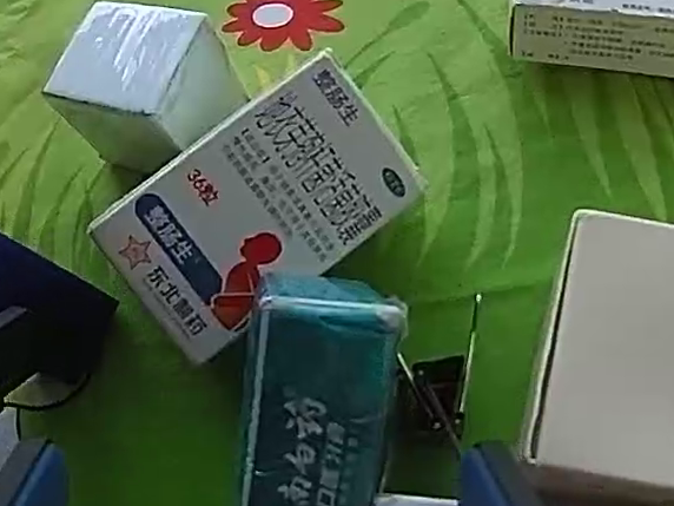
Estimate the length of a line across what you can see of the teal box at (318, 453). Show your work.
Actual span ≈ 2.8 cm
Edge pixels: (240, 443), (385, 463)
Apparent span = √((385 − 240)² + (463 − 443)²) = 146 px
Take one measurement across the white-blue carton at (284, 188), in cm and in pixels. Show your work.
Actual span ≈ 6.7 cm
Edge pixels: (140, 299), (377, 117)
Apparent span = √((377 − 140)² + (299 − 117)²) = 299 px
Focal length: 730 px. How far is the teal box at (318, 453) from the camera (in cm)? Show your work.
Depth = focal length × actual span ÷ apparent span = 730 × 2.8 ÷ 146 = 14.0 cm
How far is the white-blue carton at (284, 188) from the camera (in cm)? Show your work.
Depth = focal length × actual span ÷ apparent span = 730 × 6.7 ÷ 299 = 16.4 cm
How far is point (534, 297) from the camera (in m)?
0.178
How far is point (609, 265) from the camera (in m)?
0.126
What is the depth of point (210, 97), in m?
0.194
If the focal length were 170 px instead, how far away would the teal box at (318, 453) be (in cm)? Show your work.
Depth = focal length × actual span ÷ apparent span = 170 × 2.8 ÷ 146 = 3.3 cm
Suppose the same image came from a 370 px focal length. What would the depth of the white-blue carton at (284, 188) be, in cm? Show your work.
Depth = focal length × actual span ÷ apparent span = 370 × 6.7 ÷ 299 = 8.3 cm
